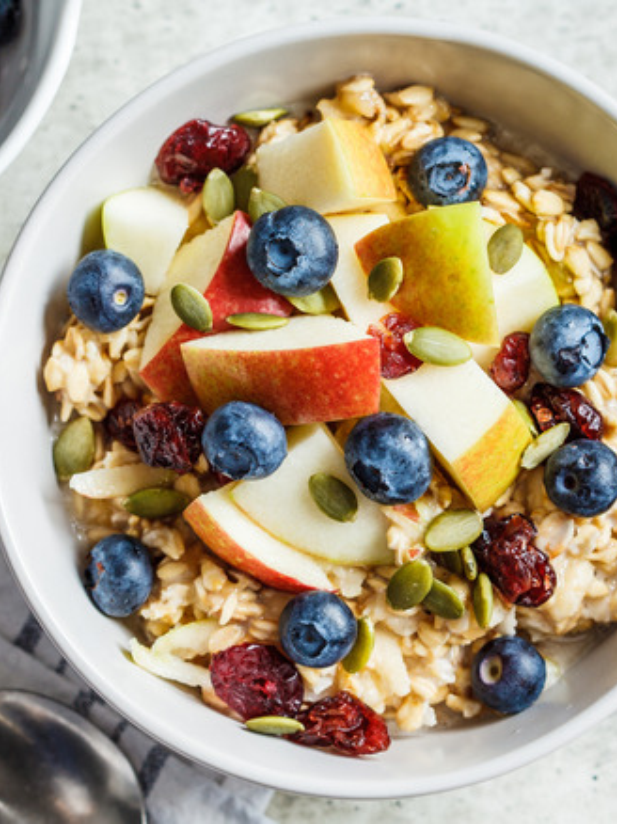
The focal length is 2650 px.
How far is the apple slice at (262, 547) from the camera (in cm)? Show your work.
Opposite edges: (207, 493), (331, 591)
True size ≈ 3.2 cm
Size in pixels = √((331 - 207)² + (591 - 493)²) = 158 px
Depth = focal length × true size / size in pixels = 2650 × 3.2 / 158 = 53.7 cm
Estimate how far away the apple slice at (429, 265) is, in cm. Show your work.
Opposite edges: (356, 255), (487, 255)
True size ≈ 2.7 cm
Size in pixels = 487 - 356 = 131 px
Depth = focal length × true size / size in pixels = 2650 × 2.7 / 131 = 54.6 cm
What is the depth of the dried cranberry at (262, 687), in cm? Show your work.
Opposite edges: (211, 682), (303, 682)
True size ≈ 1.9 cm
Size in pixels = 303 - 211 = 92 px
Depth = focal length × true size / size in pixels = 2650 × 1.9 / 92 = 54.7 cm
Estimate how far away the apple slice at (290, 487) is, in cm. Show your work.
Opposite edges: (288, 446), (393, 562)
True size ≈ 3.2 cm
Size in pixels = √((393 - 288)² + (562 - 446)²) = 156 px
Depth = focal length × true size / size in pixels = 2650 × 3.2 / 156 = 54.4 cm
